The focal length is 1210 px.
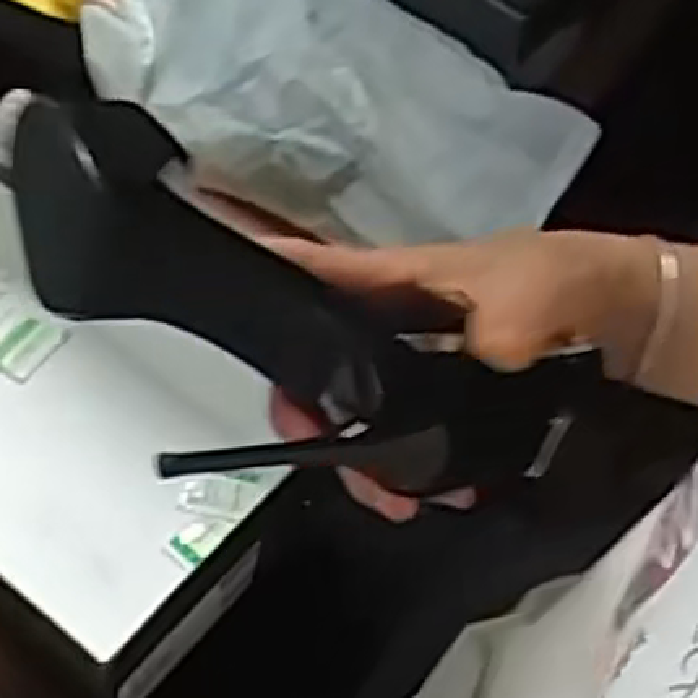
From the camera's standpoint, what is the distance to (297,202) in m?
0.745

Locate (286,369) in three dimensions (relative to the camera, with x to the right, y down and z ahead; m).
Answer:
(-0.022, 0.007, 0.421)

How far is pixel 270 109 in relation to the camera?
0.731 m

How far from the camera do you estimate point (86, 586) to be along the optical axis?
0.611 m

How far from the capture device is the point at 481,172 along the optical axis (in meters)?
0.724

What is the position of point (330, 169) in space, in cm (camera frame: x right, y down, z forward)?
(-1.2, -10.5, 72.7)

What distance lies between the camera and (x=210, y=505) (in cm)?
63.9

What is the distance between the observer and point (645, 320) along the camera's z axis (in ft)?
1.596

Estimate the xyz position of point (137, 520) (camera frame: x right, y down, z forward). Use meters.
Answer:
(-0.112, 0.091, 0.632)

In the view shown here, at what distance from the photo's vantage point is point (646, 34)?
120.7 cm

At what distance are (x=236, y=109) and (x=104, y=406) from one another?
204 millimetres

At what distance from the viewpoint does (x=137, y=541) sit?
62.7cm

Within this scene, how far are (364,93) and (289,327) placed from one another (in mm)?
347

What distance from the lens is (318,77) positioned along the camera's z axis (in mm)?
728
